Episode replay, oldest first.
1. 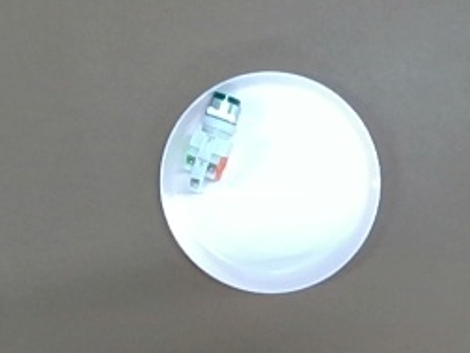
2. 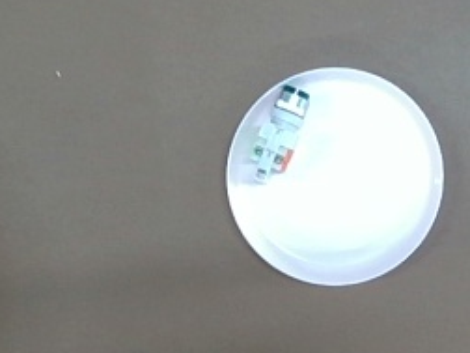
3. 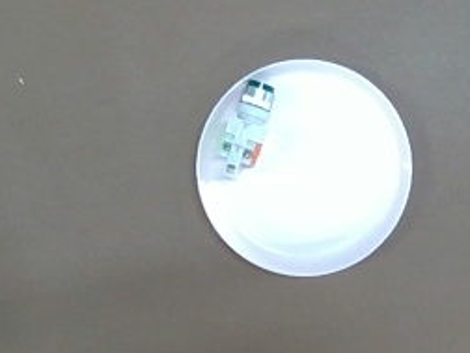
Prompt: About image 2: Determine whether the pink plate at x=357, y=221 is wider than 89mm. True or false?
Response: true

